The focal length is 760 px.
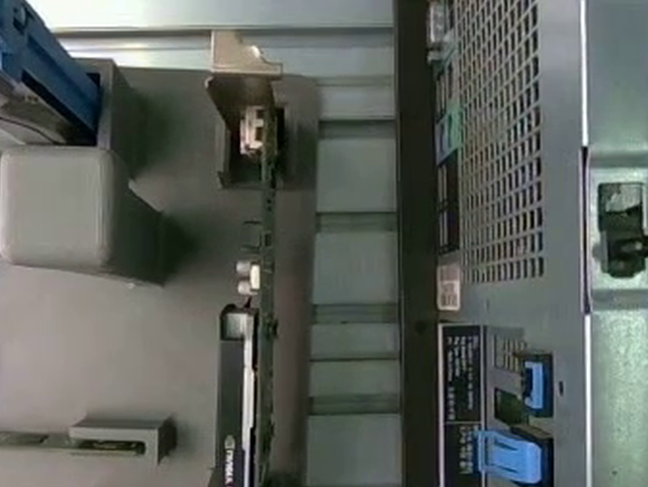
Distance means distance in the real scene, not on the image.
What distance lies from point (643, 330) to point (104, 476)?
0.23m

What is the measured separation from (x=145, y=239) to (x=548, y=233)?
138mm

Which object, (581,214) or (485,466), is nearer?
(581,214)

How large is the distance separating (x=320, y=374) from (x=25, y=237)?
0.17m

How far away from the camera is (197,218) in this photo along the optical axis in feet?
1.06

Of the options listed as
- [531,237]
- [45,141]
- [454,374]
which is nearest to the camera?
[531,237]

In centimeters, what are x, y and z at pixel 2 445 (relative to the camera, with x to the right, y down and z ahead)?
(-12.9, 8.1, 29.1)

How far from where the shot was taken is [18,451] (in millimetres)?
291

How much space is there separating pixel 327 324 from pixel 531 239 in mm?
144

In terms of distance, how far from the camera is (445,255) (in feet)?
0.99

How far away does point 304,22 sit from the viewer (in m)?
0.34

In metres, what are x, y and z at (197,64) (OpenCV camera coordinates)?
(-0.055, -0.076, 0.335)

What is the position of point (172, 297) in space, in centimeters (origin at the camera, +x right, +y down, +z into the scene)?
(-6.5, 2.3, 32.1)

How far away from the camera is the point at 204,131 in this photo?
32.7 cm

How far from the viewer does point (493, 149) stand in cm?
23.9

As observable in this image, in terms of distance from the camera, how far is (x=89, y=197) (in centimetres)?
18.3

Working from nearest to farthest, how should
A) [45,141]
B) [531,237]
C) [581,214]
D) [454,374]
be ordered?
1. [581,214]
2. [531,237]
3. [45,141]
4. [454,374]

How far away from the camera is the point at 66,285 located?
1.044ft

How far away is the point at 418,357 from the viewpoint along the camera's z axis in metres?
0.31

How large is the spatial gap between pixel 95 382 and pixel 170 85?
0.426 feet

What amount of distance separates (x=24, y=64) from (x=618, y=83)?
0.15 meters

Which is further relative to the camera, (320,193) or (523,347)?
(320,193)

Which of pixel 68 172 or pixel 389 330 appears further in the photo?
pixel 389 330
